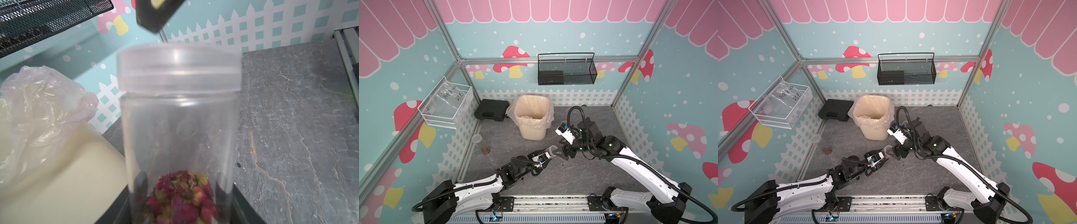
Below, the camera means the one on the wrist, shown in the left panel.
more distant: the spot at pixel [128, 191] or the spot at pixel [98, 211] = The spot at pixel [98, 211]
farther-by the spot at pixel [116, 192] vs the spot at pixel [126, 195] = 6.3 in
camera-to-spot at pixel [245, 144] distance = 10.6 in
the spot at pixel [75, 166] z distance from camera = 6.7 in
